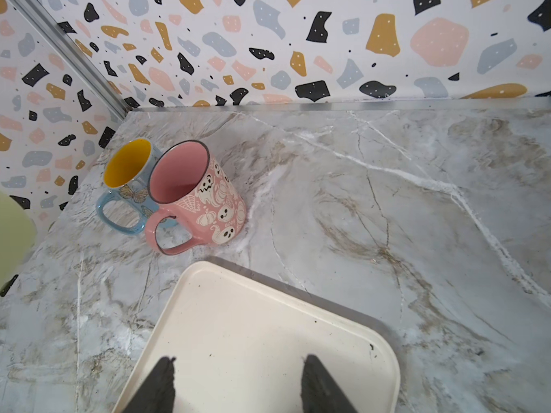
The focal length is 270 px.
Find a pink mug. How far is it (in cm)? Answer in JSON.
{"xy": [193, 192], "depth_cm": 30.0}
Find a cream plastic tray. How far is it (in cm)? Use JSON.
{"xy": [239, 334], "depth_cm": 31.9}
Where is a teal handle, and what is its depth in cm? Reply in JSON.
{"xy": [112, 195], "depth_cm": 38.7}
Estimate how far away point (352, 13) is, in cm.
34.6
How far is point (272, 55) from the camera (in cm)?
44.2
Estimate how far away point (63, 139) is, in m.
0.67
